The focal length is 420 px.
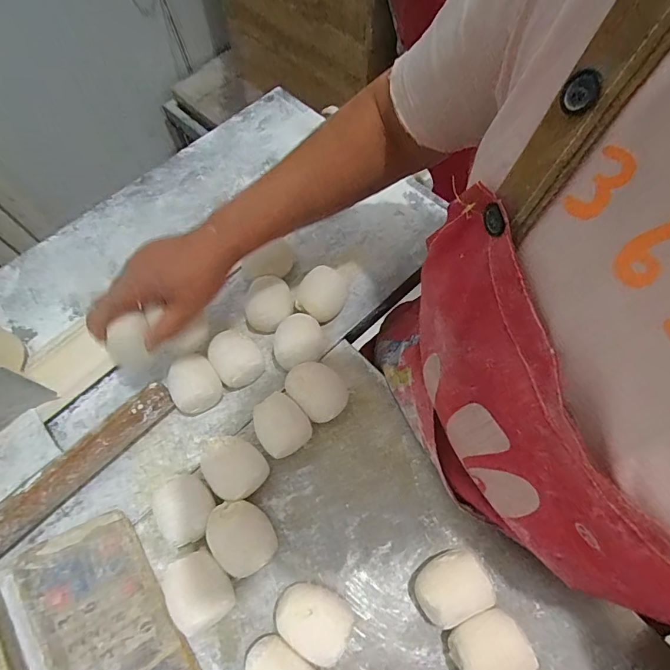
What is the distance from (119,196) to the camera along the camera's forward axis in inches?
23.70

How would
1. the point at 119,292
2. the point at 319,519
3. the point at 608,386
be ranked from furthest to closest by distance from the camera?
the point at 319,519 → the point at 119,292 → the point at 608,386

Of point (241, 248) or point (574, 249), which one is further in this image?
point (241, 248)

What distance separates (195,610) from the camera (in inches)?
13.85

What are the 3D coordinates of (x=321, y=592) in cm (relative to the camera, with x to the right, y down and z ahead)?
(-1.2, 22.3, 36.2)

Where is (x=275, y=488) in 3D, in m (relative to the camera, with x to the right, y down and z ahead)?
(-0.062, 0.159, 0.432)

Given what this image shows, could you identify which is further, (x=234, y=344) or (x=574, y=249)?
(x=234, y=344)

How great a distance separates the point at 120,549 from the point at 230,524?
0.370 feet

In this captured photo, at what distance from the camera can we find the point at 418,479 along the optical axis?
1.405 ft

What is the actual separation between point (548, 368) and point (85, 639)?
1.328 ft

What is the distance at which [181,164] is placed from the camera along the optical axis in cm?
60.8

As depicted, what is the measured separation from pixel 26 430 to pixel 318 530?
33.7 centimetres

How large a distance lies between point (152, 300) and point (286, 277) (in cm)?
18.5

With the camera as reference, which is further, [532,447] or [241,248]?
[241,248]

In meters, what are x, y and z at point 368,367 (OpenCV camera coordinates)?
(0.039, 0.037, 0.484)

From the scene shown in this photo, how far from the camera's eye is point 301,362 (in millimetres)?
453

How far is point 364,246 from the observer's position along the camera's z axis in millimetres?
543

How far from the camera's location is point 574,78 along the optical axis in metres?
0.201

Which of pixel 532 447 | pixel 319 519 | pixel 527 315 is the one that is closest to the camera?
pixel 527 315

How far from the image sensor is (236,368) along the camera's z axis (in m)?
0.447

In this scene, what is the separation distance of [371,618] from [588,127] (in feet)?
1.347

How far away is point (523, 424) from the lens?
266mm

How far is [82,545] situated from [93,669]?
9.7 cm
